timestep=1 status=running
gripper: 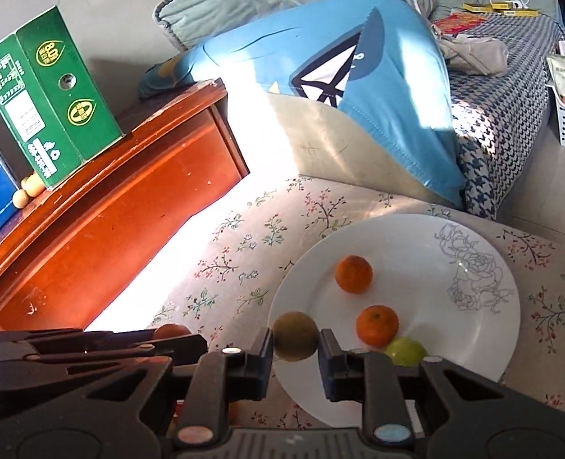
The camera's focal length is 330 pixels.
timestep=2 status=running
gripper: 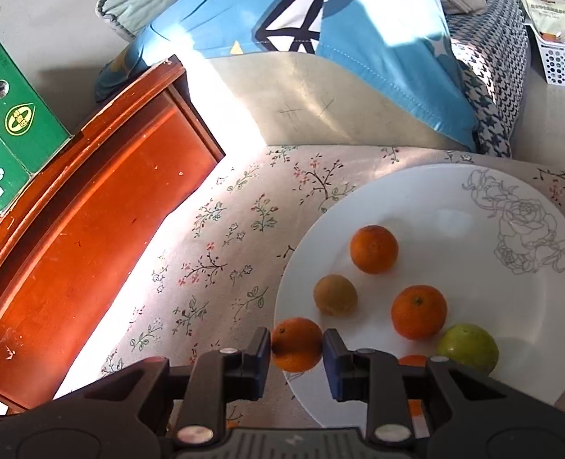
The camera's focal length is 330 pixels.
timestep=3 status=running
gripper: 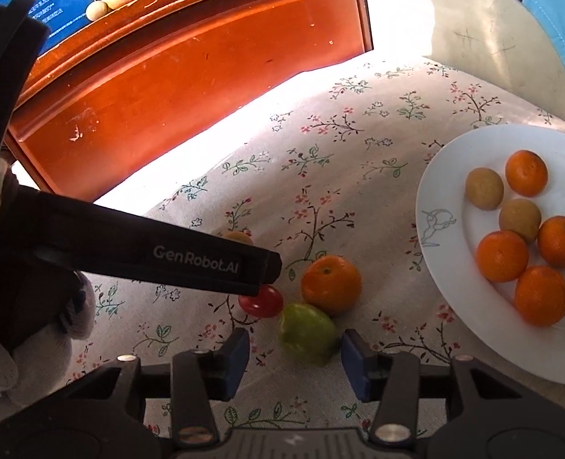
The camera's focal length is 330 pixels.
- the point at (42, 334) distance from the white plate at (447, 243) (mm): 208
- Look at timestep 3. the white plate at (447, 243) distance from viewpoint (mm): 175
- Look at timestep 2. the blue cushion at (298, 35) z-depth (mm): 253
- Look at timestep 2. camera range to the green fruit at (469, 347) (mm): 134
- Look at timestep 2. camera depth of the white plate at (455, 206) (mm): 216
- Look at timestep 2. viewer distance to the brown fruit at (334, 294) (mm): 202
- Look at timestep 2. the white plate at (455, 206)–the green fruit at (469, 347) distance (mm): 114
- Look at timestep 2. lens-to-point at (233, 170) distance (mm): 411
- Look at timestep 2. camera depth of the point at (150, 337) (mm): 294
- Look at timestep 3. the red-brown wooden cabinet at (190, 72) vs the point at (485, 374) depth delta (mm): 254
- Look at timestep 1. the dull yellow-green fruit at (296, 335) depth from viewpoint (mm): 134
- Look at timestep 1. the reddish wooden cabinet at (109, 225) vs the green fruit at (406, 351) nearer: green fruit
